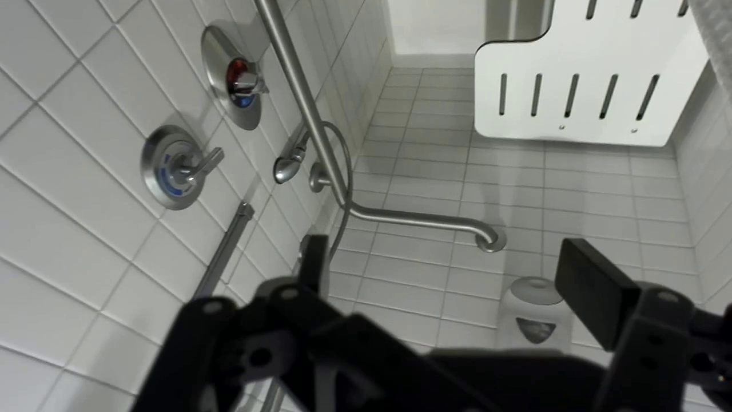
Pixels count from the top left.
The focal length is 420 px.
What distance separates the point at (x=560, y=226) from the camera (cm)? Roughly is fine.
112cm

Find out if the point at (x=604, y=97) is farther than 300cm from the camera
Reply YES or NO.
NO

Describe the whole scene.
This is a tiled shower area with a bent metal grab bar, two round control plates with handles, and a shower head on a hose. A pale panel with slots sticks out near the top, and a dispenser is mounted on the wall lower down. The dark fingers of a gripper reach in from the bottom edge.

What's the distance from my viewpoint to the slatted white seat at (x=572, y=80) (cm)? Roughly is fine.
107cm

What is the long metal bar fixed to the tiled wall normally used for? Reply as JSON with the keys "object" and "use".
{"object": "grab bar", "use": "holding on to for support and balance"}

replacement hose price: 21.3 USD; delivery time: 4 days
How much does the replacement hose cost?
The replacement hose costs 21.3 USD.

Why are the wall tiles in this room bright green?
The wall tiles are white, not bright green.

